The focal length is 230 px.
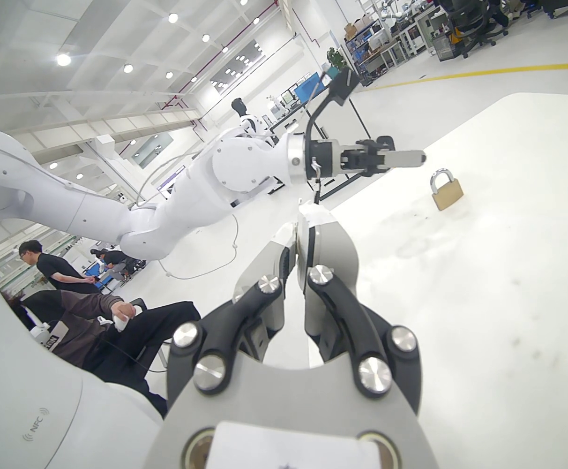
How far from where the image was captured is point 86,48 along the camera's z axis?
3.170 metres

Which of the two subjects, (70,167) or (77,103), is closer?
(77,103)

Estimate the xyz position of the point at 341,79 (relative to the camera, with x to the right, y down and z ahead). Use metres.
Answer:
(0.076, -0.201, 0.268)

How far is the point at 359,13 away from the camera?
14.681 feet

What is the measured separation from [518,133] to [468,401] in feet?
1.446

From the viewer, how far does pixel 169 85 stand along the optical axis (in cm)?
584.1

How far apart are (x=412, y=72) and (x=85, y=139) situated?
6.776m

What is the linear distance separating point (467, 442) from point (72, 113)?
21.193 ft

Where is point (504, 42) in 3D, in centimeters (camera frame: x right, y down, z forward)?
(282.5, -242.4, 231.8)

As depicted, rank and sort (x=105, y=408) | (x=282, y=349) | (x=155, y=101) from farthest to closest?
(x=155, y=101) > (x=282, y=349) > (x=105, y=408)

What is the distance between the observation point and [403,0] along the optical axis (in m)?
4.210

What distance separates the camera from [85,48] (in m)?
3.154

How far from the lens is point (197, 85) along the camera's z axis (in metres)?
5.934

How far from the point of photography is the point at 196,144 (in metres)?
5.920

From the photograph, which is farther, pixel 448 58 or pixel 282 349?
pixel 448 58

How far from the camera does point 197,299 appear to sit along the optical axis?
2.602 meters

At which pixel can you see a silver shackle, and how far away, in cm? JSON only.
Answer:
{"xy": [443, 171], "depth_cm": 33.1}

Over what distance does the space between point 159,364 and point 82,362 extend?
1080 millimetres
